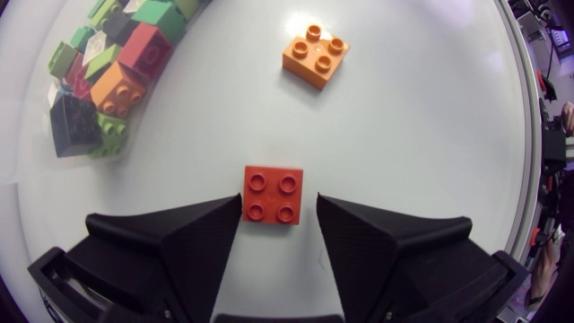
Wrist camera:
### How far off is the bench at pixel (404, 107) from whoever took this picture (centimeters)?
12.9 centimeters.

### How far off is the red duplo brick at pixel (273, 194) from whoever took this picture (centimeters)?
10.8 centimeters.

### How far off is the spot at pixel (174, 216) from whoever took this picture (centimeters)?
6.2 centimeters.

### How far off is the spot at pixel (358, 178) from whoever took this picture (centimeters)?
12.6 centimeters.

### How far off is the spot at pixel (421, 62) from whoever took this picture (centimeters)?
13.1 centimeters.

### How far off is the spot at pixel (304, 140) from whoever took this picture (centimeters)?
12.8 centimeters.

